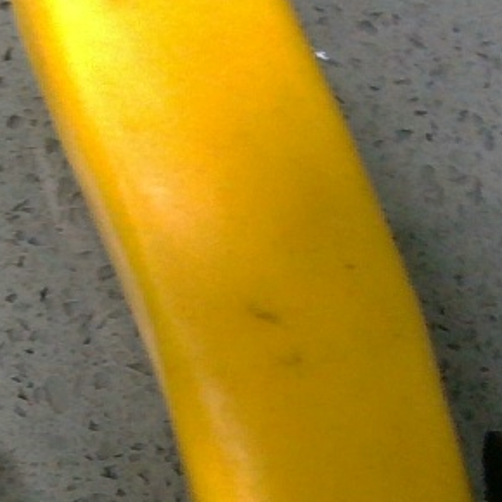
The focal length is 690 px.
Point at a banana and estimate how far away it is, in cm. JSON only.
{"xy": [201, 141], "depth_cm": 8.0}
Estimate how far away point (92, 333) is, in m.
0.111
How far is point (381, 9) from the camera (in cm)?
12.5
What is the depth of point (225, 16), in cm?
8.1
